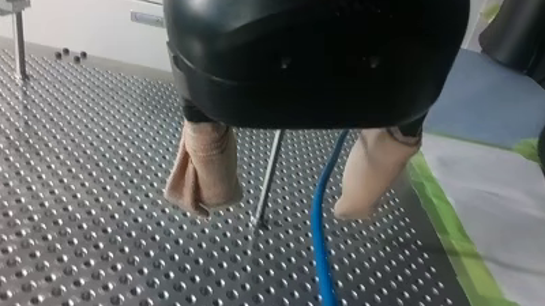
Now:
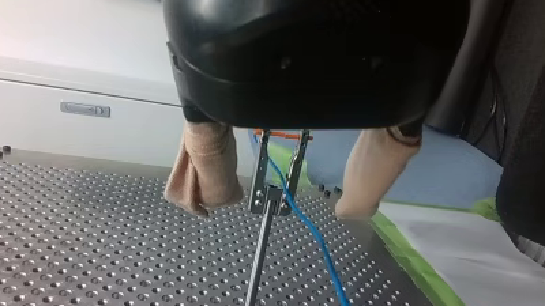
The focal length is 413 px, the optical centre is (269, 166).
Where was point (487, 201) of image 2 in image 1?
[531, 142]
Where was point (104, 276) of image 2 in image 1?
[155, 166]
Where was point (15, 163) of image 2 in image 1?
[90, 68]
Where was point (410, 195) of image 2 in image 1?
[452, 128]
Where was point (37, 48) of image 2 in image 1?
out of view
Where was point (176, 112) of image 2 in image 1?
hidden
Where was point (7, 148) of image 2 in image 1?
[84, 54]
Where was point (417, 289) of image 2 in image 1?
[422, 209]
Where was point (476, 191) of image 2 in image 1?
[525, 130]
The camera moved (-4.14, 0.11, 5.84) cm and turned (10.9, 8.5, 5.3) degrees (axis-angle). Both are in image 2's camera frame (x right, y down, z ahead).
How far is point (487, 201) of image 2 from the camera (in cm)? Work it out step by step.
Match in image 1: (531, 142)
Lens distortion: small
With the camera's turn undone = (531, 142) rotated by (-10.9, -8.5, -5.3) degrees = (453, 200)
Shift in x = 453 − 487 = -34 px
Pixels from centre = 453 − 269 = 184 px
Depth = (focal length × move right − pixels from centre × move ahead) ÷ shift = (413 × (-4.14) − 184 × 5.84) ÷ (-34) = (-1709.82 − 1074.56) ÷ (-34) = -2784.38 ÷ (-34) = 81.9 cm
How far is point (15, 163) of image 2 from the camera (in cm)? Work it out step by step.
Match in image 1: (90, 68)
Lens distortion: small
With the camera's turn undone = (90, 68) rotated by (-10.9, -8.5, -5.3) degrees = (12, 164)
Shift in x = 12 − 15 = -3 px, too small to triangulate
Estimated depth ≈ 56.5 cm
